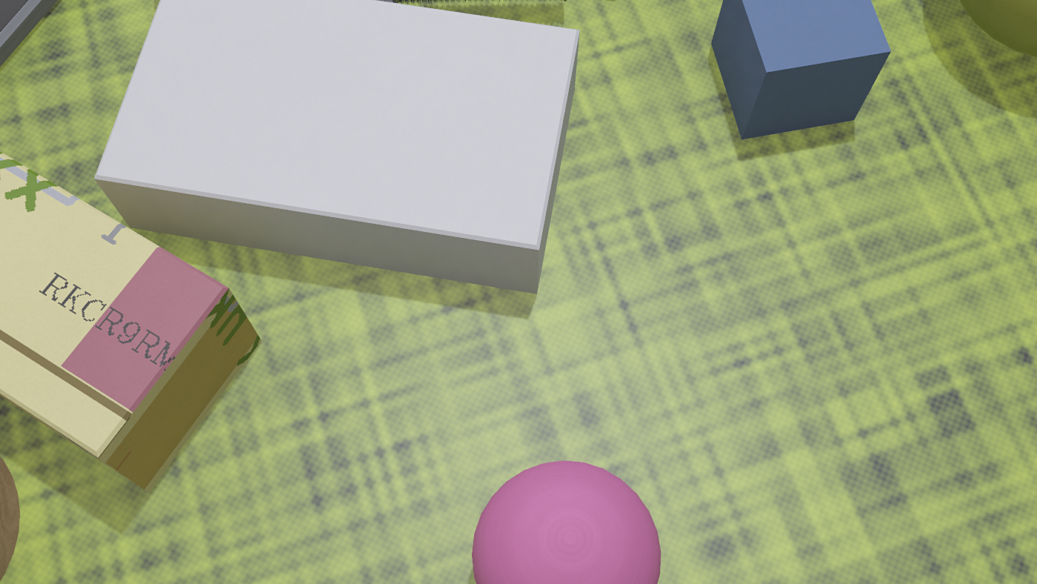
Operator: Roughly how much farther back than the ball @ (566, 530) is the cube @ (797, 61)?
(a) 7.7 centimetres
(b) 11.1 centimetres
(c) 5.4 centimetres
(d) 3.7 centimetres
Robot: (c) 5.4 centimetres
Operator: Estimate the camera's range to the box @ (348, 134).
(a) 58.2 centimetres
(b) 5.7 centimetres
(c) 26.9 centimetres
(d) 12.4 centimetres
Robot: (c) 26.9 centimetres
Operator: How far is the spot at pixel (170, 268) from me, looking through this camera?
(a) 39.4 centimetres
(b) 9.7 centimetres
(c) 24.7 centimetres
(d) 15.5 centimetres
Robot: (c) 24.7 centimetres
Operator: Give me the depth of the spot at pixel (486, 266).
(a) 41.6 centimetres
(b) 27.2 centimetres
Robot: (b) 27.2 centimetres
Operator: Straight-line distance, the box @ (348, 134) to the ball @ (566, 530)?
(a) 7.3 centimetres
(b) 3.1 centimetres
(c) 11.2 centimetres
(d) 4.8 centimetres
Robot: (c) 11.2 centimetres
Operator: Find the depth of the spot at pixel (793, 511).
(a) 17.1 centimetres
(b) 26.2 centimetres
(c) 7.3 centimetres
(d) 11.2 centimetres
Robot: (b) 26.2 centimetres
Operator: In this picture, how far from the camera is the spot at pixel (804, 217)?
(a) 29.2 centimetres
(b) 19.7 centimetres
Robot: (a) 29.2 centimetres
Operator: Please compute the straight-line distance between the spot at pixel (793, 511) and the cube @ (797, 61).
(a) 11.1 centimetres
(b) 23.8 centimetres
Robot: (a) 11.1 centimetres
